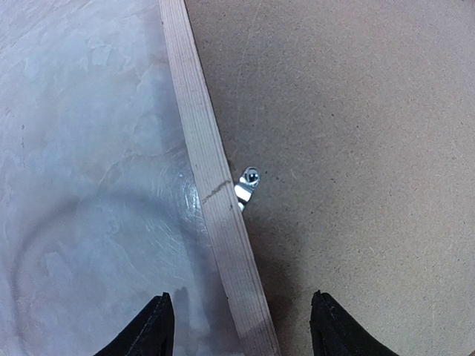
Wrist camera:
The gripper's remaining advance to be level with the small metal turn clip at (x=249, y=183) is 4.1cm.
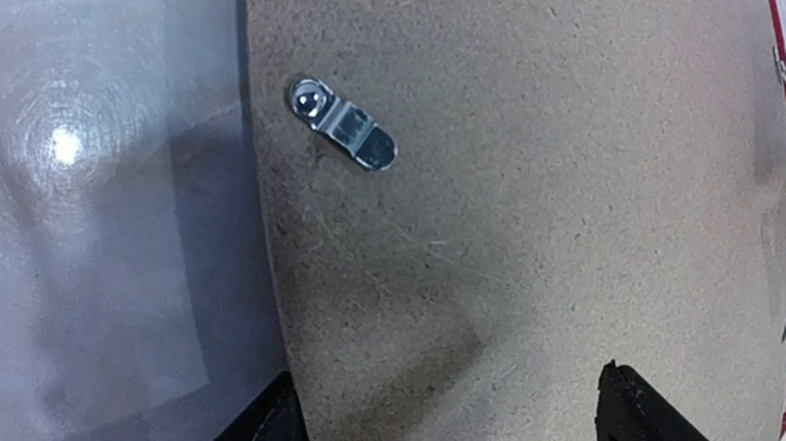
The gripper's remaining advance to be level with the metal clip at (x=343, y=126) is 3.5cm.
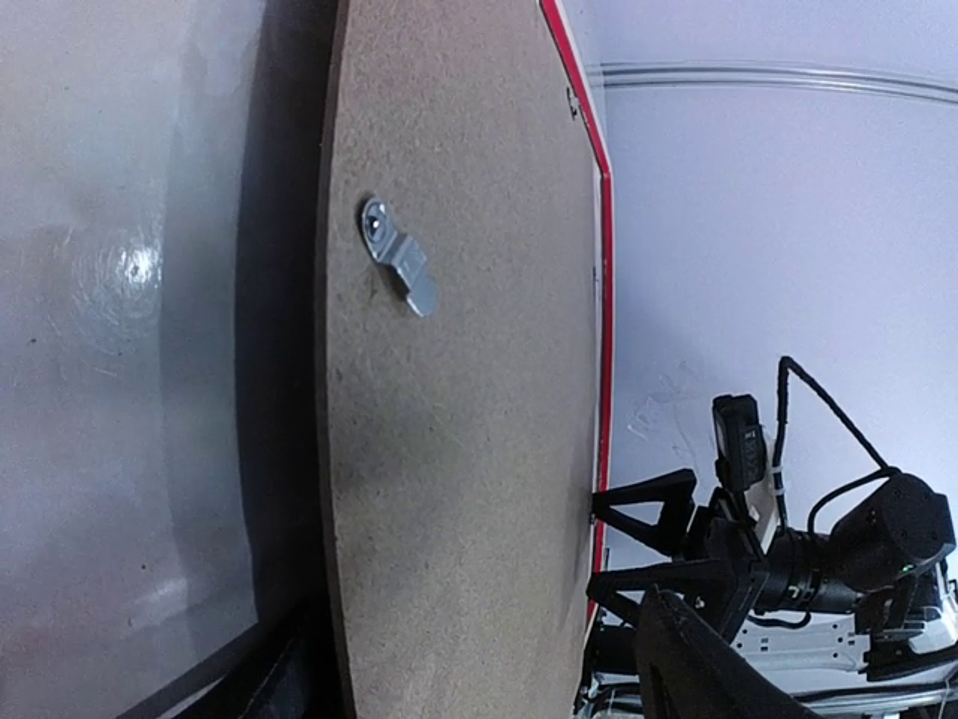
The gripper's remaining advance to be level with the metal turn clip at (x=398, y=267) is 3.9cm.
